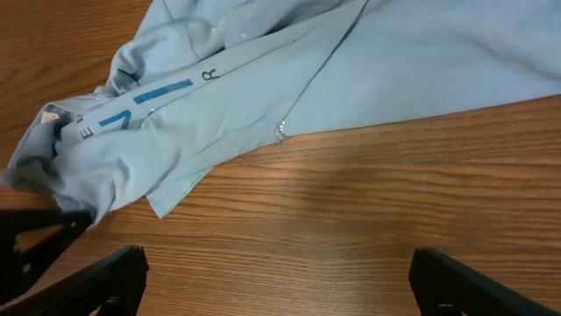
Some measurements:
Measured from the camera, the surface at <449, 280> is 2.9 inches away.
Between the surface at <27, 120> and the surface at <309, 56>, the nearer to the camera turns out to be the surface at <309, 56>.
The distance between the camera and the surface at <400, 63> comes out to 9.6 inches.
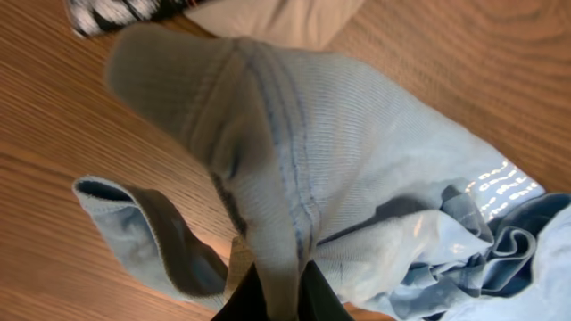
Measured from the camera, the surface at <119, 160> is 8.6 inches away.
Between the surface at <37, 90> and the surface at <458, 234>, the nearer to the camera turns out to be the surface at <37, 90>.
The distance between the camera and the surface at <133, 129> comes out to 8.3 inches.
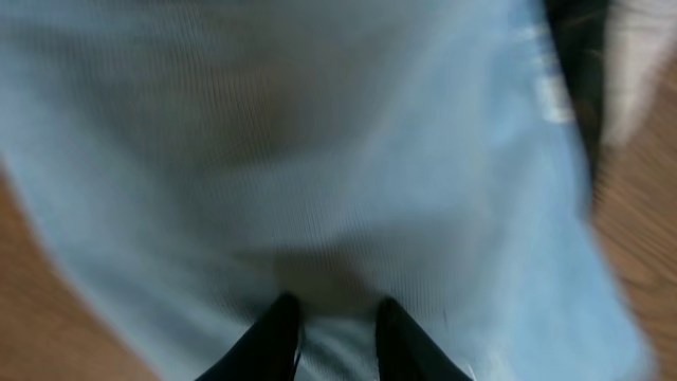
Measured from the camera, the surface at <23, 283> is 8.1 inches away.
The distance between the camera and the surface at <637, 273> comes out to 8.2 inches.
